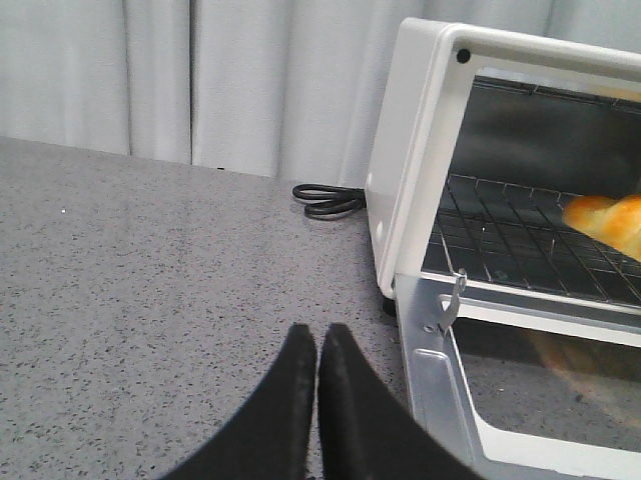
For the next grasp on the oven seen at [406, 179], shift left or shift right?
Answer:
right
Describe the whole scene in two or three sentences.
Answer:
A white toaster oven stands open on a speckled grey surface, with a yellow-orange item on the rack inside. A coiled black cord lies beside it, and there is a pale panelled wall or curtain behind. The dark tips of a gripper reach in from the bottom of the photo.
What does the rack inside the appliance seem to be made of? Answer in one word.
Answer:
Metal
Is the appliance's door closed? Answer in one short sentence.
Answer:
No, the door is open.
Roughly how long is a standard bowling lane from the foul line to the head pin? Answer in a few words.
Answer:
About 60 feet (18 metres)
